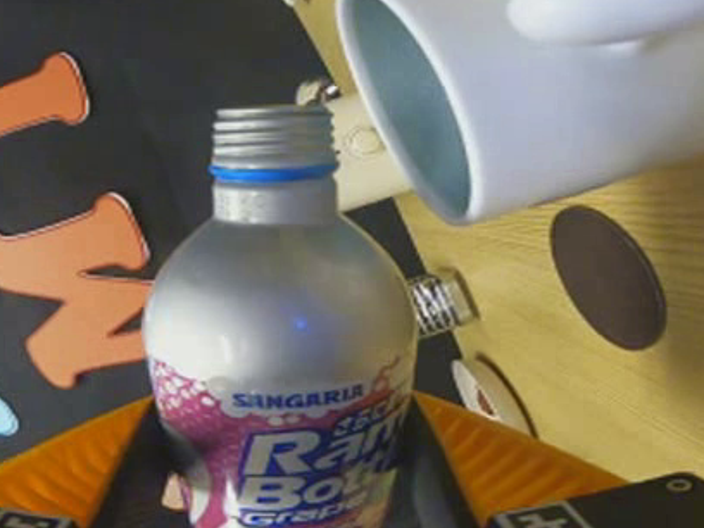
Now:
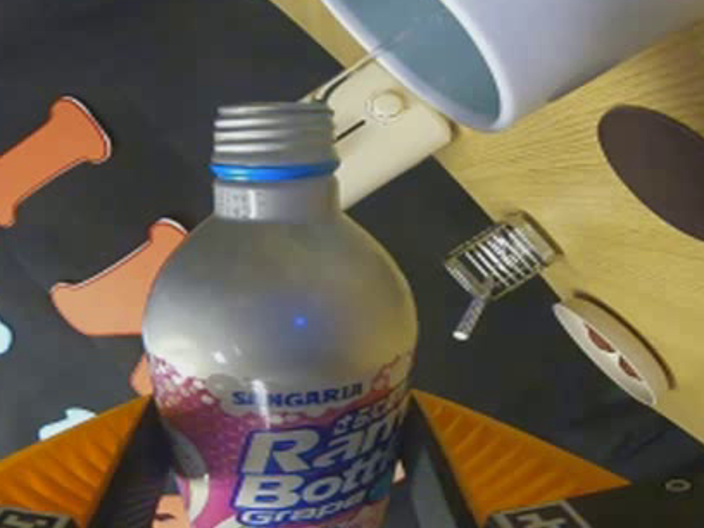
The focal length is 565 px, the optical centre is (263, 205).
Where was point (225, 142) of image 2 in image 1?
[223, 144]
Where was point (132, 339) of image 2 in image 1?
[45, 303]
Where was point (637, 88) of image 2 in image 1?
[600, 197]
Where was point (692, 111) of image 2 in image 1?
[642, 229]
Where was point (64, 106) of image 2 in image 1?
[58, 61]
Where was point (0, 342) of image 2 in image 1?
out of view
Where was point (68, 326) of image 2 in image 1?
out of view
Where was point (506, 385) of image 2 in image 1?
hidden
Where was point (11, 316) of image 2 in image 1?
out of view
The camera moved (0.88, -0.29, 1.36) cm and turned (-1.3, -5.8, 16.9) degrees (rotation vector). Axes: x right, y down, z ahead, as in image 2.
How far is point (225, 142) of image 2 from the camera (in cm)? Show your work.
Match in image 1: (223, 144)
Lens distortion: too large to triangulate
Depth by eye ≈ 11.1 cm
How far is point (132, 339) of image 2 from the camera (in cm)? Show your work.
Match in image 1: (45, 303)
Lens distortion: too large to triangulate
Depth by eye ≈ 91.0 cm
